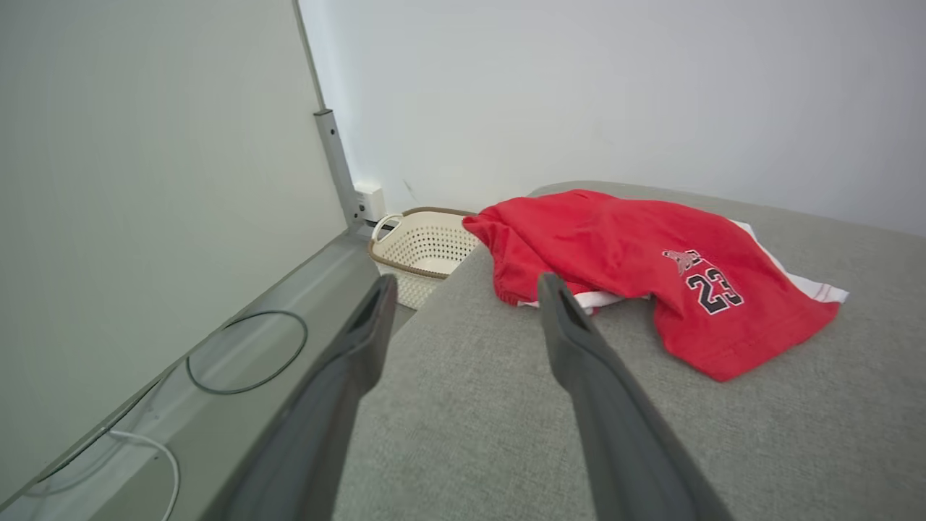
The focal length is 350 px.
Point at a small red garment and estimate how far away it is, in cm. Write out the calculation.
Position in the image: (628, 248)
Edges: (482, 210), (814, 333)
Size in pixels = √((814 − 482)² + (333 − 210)²) = 354 px
Physical size ≈ 24.2 cm
Distance = focal length × physical size ÷ size in pixels = 350 × 24.2 ÷ 354 = 23.9 cm
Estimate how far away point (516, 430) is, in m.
0.199
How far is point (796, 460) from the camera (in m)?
0.161
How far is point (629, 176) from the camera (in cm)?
57.7
